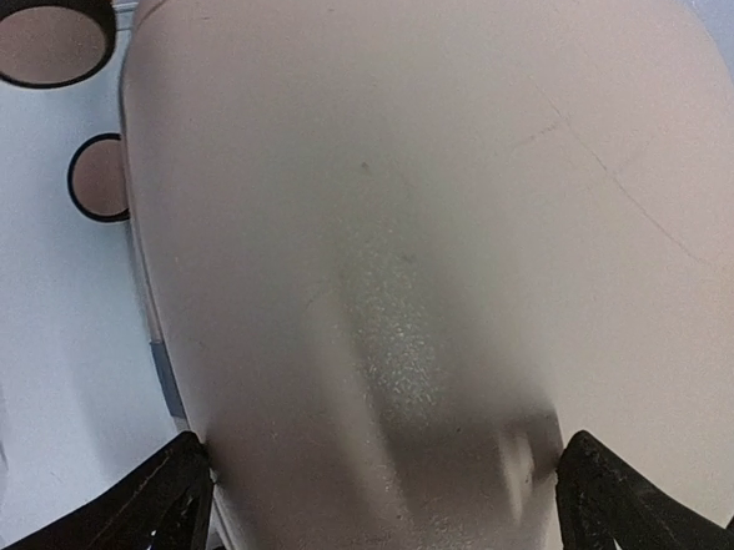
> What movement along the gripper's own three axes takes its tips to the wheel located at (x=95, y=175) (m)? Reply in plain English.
To land the fingertips on the wheel located at (x=95, y=175), translate the gripper 0.207 meters to the left, 0.024 meters up and 0.186 meters forward.
